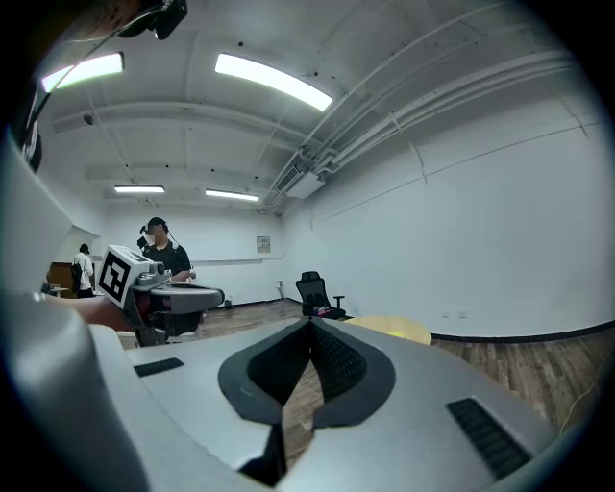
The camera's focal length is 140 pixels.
How far is the spot at pixel (x=398, y=188) from me, looking through this camera?
About 1.89 m
Identify whichever of the spot at pixel (x=317, y=265) and the spot at pixel (x=377, y=254) lies farther from the camera.
The spot at pixel (x=317, y=265)
Straight-line distance, the spot at pixel (x=419, y=157) to the spot at pixel (x=377, y=254)?
About 1.60 m
Can you tell how far the spot at pixel (x=198, y=260) is from the camera?
About 3.56 m
the depth at the spot at pixel (x=278, y=240)?
About 5.04 m
I'm wondering how far the spot at pixel (x=278, y=240) is from the spot at pixel (x=316, y=284).
About 2.97 m
Depth reading at the spot at pixel (x=419, y=157)?
About 1.57 m
i need the depth for the spot at pixel (x=316, y=284)
About 2.51 m
